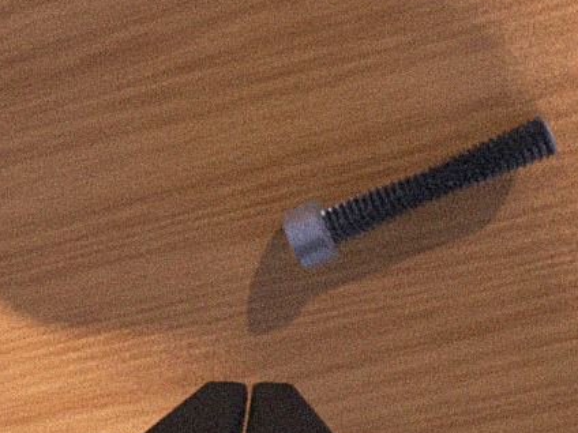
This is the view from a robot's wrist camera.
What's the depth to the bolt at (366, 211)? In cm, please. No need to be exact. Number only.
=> 11
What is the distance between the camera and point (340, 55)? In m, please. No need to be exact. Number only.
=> 0.10
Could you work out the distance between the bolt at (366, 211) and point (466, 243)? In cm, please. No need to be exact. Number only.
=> 3
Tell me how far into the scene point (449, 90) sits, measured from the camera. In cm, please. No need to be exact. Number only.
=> 10
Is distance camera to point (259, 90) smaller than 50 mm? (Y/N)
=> N
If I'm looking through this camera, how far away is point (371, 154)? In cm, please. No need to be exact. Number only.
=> 11
